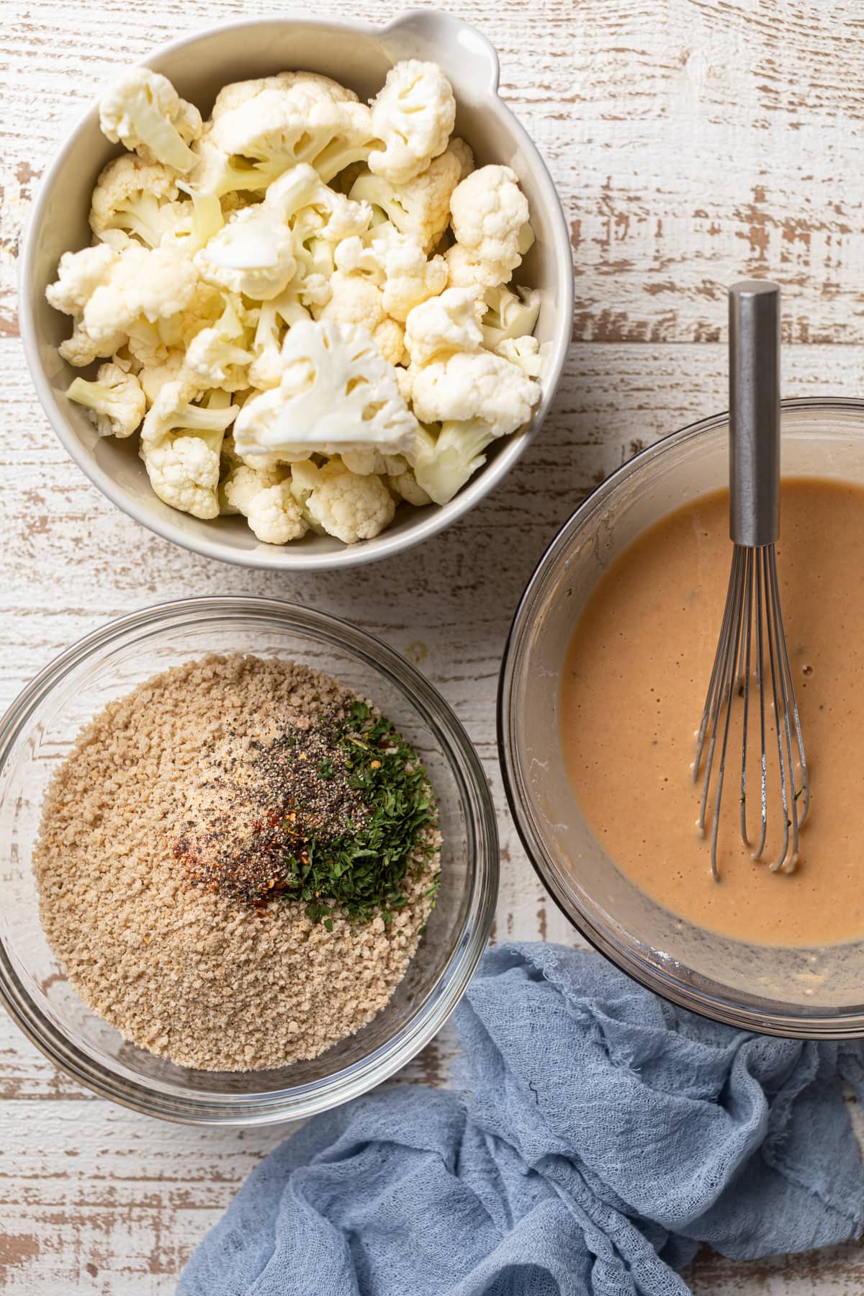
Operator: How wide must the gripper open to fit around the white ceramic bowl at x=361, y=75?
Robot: Approx. 21.4 centimetres.
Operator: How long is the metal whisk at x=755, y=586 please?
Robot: Approx. 23.2 centimetres.
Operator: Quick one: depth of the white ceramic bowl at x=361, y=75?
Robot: Approx. 62.1 centimetres.
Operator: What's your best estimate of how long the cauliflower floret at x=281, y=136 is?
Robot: Approx. 6.9 centimetres.
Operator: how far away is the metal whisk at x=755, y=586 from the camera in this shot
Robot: Approx. 64.2 centimetres.
